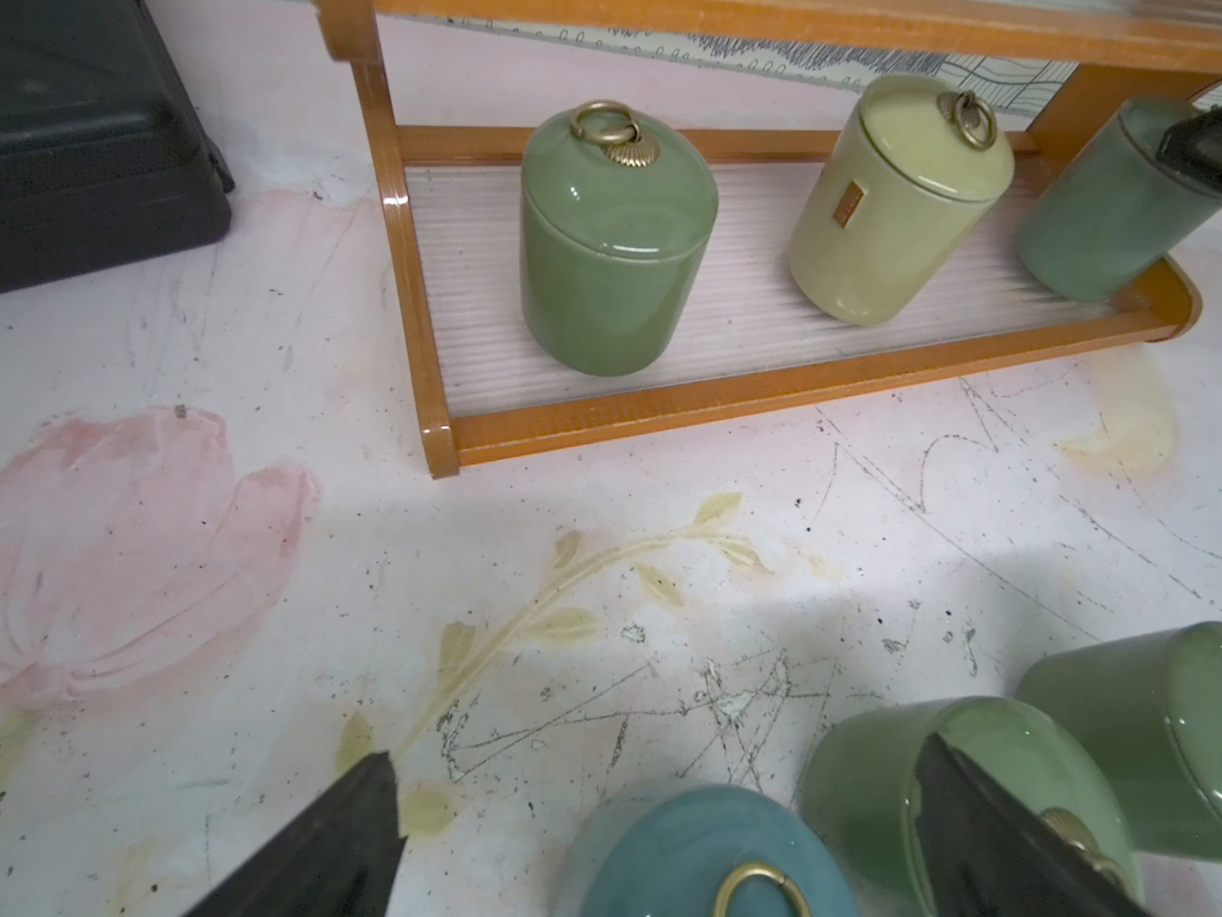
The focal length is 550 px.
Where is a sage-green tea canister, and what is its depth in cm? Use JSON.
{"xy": [616, 177], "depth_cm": 19.1}
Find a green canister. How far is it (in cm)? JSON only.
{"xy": [1120, 208], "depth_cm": 31.8}
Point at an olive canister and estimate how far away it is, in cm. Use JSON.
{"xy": [919, 171], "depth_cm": 23.7}
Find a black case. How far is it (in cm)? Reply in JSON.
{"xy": [58, 164], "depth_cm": 20.1}
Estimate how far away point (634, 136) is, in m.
0.193
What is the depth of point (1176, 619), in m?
0.300
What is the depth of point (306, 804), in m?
0.183
